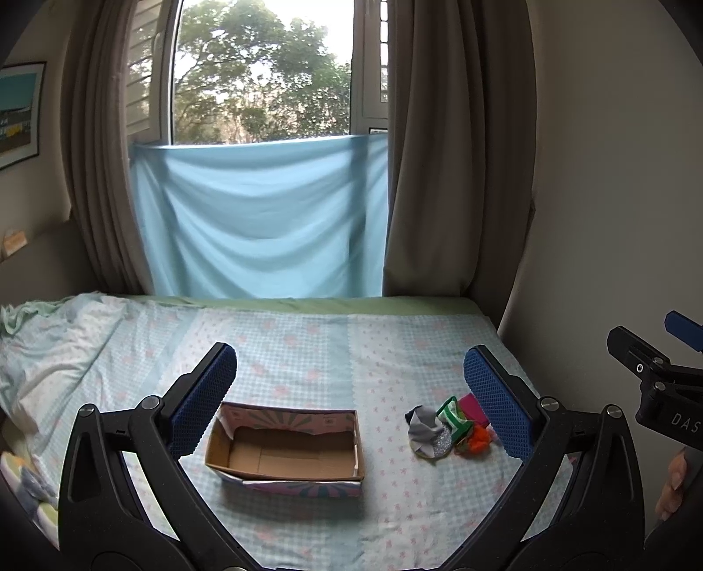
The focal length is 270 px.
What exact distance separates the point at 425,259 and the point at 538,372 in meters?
0.639

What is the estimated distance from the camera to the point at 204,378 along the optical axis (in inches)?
3.37

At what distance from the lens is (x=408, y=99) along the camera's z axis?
75.6cm

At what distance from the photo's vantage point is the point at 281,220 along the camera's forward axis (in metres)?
1.129

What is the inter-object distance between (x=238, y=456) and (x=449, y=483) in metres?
0.481

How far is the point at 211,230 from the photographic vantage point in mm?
1126

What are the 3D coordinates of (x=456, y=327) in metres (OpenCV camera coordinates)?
(0.370, 0.207, 0.896)

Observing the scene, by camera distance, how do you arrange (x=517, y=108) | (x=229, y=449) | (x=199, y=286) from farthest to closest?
(x=199, y=286)
(x=517, y=108)
(x=229, y=449)

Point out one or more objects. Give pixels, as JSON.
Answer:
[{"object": "rumpled sheet", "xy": [48, 343]}]

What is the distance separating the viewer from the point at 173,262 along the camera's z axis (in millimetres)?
1193

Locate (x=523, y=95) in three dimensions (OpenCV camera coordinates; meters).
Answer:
(0.626, -0.636, 0.691)

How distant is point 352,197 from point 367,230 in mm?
164

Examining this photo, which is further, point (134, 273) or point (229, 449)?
point (134, 273)

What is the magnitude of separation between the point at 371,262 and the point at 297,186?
47.0 cm

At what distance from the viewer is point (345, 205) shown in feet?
3.684

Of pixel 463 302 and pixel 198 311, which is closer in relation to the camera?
pixel 198 311

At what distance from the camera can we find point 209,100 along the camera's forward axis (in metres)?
0.901

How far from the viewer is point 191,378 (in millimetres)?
83
